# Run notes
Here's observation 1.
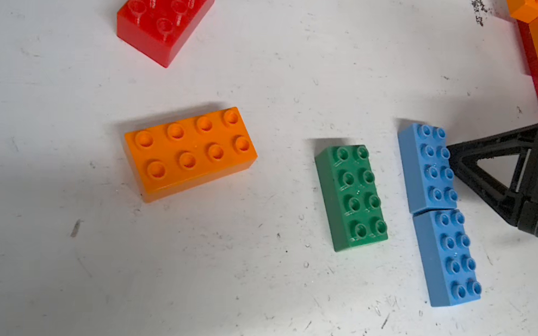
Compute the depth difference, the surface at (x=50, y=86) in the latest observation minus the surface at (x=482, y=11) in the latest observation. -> -18.4 cm.
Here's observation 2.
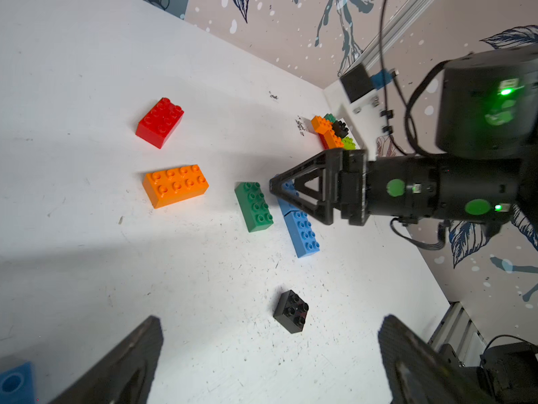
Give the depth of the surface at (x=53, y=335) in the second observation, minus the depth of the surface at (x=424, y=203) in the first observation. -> -9.8 cm.
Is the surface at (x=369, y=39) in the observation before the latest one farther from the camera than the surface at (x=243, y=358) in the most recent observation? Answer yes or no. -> Yes.
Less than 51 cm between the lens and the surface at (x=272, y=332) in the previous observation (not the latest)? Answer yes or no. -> Yes.
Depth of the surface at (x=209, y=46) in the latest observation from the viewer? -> 47.5 cm.
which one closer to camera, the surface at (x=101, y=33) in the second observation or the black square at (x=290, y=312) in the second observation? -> The black square at (x=290, y=312) in the second observation.
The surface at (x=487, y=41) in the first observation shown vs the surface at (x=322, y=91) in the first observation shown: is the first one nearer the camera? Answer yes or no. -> No.
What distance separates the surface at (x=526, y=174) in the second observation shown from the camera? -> 16.9 cm.
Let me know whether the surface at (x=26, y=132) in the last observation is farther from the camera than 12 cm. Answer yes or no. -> Yes.
